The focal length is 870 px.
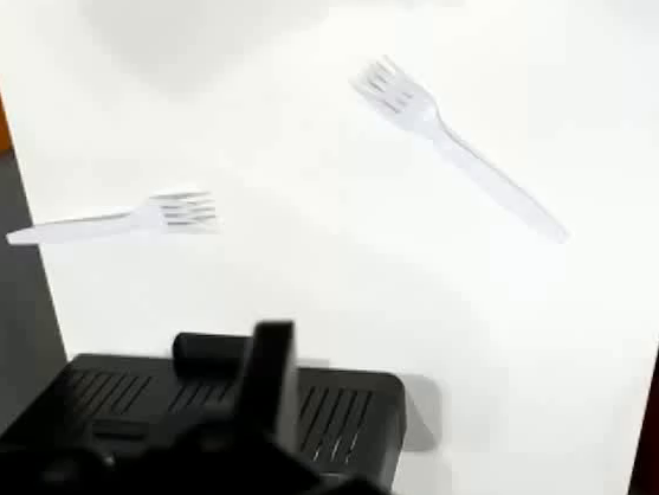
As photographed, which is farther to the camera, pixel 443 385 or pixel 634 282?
pixel 443 385

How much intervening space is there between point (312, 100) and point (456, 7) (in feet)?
0.339

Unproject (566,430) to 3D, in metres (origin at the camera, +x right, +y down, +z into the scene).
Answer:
(0.165, 0.128, 0.598)

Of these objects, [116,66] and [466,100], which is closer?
[466,100]

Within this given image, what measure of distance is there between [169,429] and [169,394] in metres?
0.048

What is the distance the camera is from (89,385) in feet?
2.006

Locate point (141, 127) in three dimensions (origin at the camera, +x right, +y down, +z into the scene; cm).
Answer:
(-12.2, -7.8, 57.0)

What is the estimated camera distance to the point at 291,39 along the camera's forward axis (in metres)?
0.522

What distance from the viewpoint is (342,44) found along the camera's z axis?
0.516 metres

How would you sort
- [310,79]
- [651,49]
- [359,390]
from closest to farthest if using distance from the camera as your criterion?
[651,49] → [310,79] → [359,390]

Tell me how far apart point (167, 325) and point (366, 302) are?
0.149 meters

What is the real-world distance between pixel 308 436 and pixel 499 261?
6.49 inches

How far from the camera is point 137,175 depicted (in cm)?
58.4

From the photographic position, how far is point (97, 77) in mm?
562

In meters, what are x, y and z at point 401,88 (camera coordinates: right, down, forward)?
(0.043, -0.095, 0.519)

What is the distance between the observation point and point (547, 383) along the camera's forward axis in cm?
58.5

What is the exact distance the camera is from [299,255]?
22.91 inches

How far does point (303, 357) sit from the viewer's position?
615mm

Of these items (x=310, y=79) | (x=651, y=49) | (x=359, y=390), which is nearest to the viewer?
(x=651, y=49)

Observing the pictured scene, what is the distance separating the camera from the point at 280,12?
517mm

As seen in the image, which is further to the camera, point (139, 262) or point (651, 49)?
point (139, 262)

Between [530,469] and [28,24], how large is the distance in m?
0.452

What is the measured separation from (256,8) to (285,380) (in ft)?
1.375
